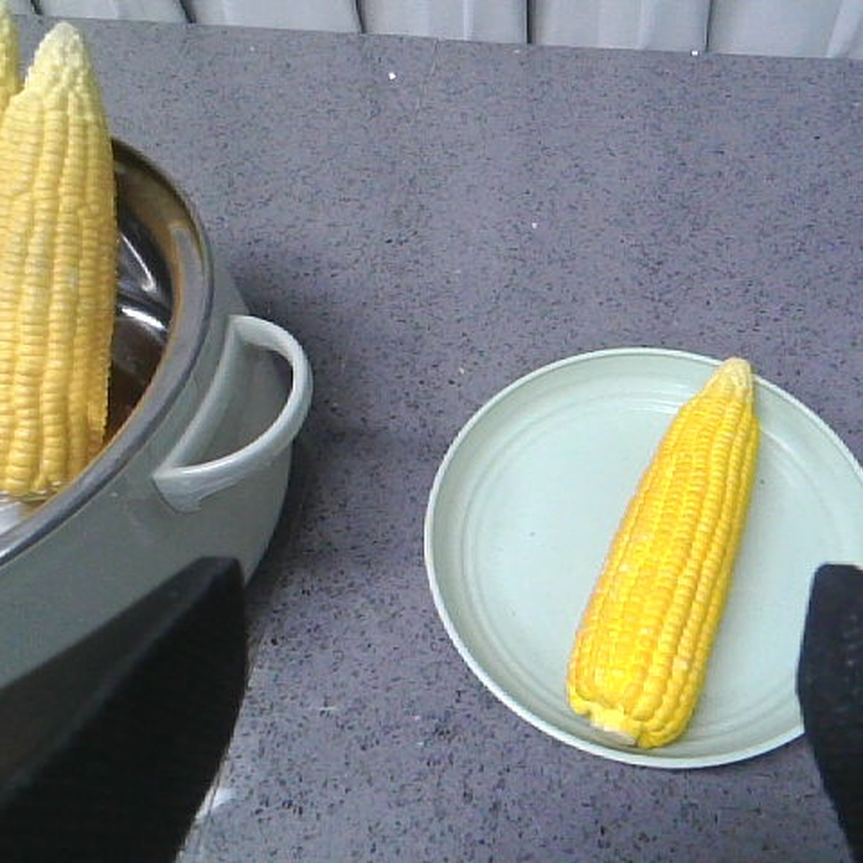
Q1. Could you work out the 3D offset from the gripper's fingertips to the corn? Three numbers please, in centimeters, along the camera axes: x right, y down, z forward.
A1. (4.0, 5.3, 21.2)

